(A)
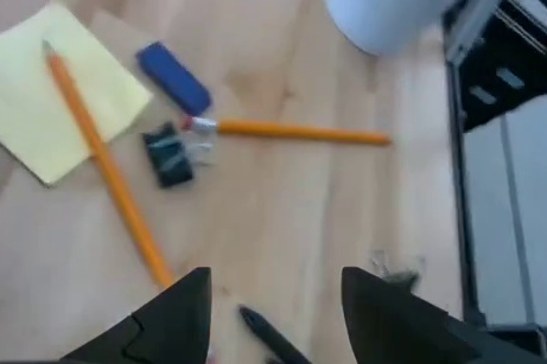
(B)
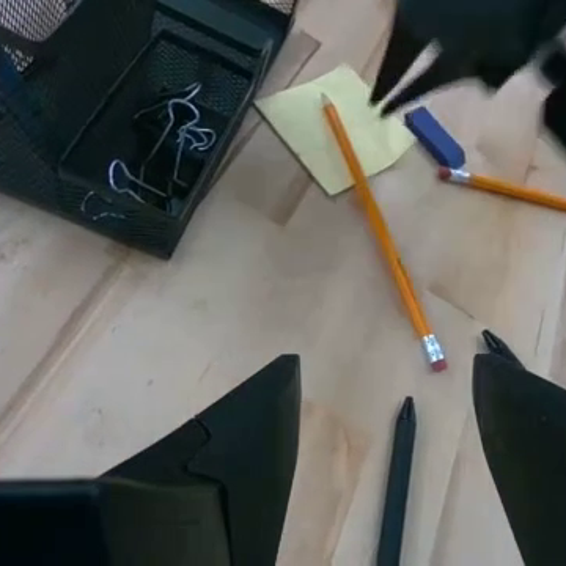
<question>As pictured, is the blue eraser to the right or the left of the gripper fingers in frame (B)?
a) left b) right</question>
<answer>b)</answer>
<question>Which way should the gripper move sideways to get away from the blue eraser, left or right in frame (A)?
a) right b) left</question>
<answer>a)</answer>
